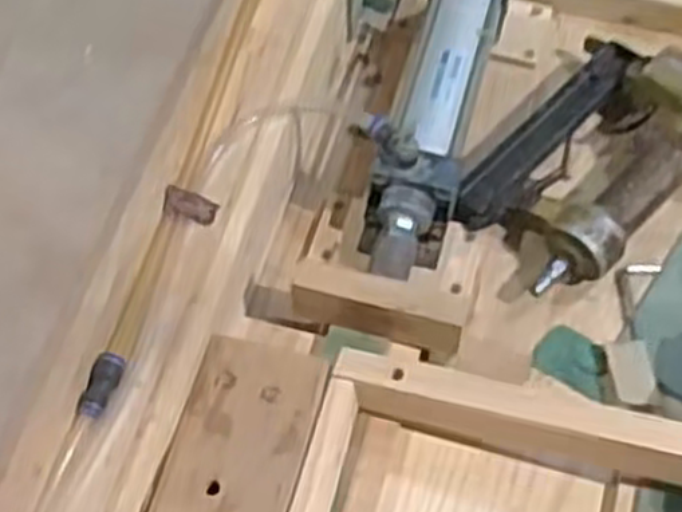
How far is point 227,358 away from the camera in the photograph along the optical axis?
65.3cm

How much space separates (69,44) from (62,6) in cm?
3.4

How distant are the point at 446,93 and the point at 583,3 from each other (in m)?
0.20

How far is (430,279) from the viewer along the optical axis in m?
0.75

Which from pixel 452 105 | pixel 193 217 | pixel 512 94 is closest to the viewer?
pixel 193 217

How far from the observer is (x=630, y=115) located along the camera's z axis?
2.660 feet

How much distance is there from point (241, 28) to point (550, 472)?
1.239 ft

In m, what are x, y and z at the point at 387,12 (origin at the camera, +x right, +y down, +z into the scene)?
(0.040, -0.206, 0.888)

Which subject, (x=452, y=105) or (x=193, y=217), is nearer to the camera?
(x=193, y=217)

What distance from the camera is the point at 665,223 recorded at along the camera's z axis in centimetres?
78.3

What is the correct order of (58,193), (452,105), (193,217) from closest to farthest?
1. (58,193)
2. (193,217)
3. (452,105)

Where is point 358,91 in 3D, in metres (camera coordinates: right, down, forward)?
(0.014, -0.133, 0.850)

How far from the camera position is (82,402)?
608 millimetres

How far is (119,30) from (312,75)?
15.2cm

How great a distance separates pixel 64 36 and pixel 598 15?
449 millimetres

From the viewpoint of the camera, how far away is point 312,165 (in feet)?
2.65

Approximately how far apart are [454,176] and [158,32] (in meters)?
0.23

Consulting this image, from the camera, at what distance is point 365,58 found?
0.87 m

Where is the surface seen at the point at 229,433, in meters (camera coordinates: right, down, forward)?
(-0.068, 0.109, 0.628)

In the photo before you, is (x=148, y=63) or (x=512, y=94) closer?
(x=148, y=63)

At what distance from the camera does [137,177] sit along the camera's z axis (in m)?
0.64

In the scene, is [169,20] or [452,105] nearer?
[169,20]

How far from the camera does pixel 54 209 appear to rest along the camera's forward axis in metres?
0.61
